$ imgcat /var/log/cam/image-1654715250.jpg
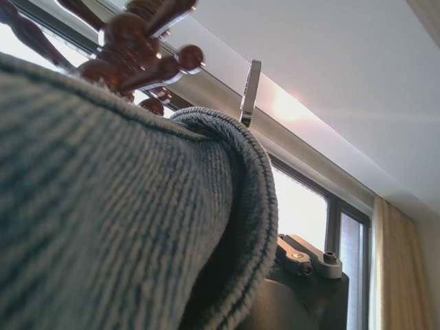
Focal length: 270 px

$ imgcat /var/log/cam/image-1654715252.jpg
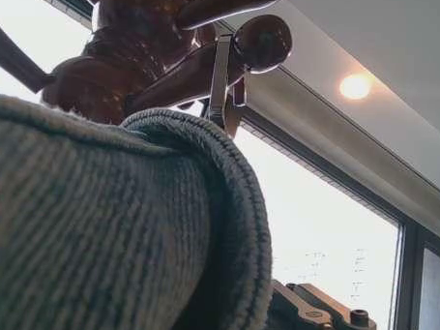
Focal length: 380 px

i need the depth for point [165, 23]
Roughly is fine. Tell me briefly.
The depth is 11 inches.
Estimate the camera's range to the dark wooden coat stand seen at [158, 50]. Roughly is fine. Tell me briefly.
The depth is 11 inches.
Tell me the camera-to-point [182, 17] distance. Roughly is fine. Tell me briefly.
11 inches, roughly.
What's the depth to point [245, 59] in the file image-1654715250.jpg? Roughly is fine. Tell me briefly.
49 inches, roughly.
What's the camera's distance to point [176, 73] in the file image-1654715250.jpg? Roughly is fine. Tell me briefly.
Roughly 12 inches.
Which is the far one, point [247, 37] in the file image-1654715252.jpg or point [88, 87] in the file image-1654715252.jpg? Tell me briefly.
Farther: point [88, 87] in the file image-1654715252.jpg
